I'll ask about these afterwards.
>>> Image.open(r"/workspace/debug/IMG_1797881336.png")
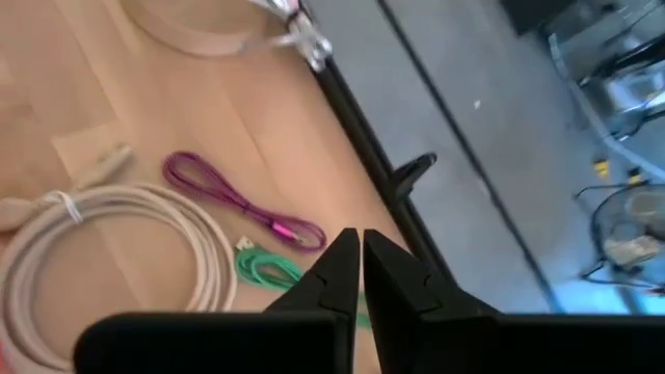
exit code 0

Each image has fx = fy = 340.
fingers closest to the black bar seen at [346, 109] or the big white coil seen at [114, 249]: The big white coil
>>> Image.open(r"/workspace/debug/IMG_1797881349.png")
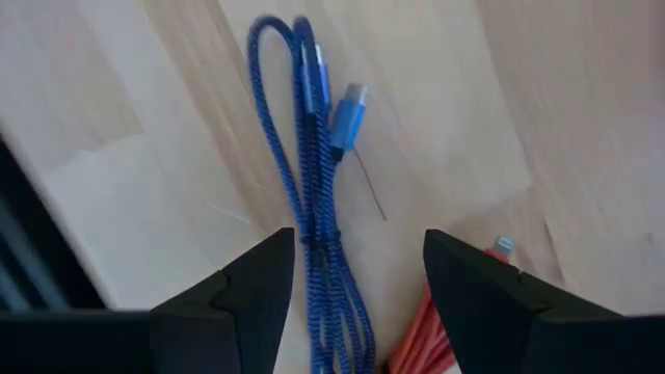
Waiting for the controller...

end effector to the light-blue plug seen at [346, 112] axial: 3.4 cm
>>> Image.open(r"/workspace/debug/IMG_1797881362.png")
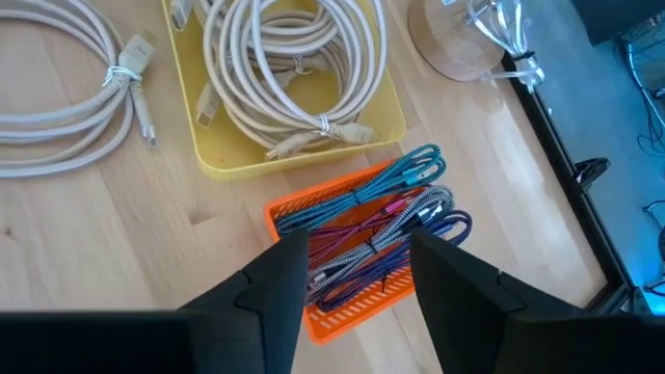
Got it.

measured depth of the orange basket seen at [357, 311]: 27.4 cm
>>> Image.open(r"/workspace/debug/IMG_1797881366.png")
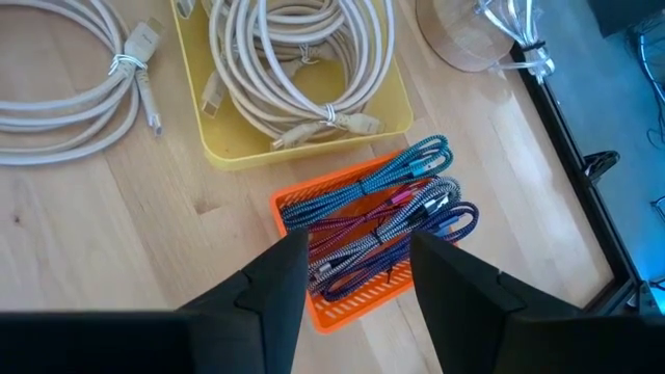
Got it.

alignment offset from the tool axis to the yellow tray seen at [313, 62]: Left by 2.9 cm; up by 5.1 cm
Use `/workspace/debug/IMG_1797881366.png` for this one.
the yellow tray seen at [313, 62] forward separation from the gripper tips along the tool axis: 27.3 cm
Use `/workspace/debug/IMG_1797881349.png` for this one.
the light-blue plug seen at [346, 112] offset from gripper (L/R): Left by 0.5 cm
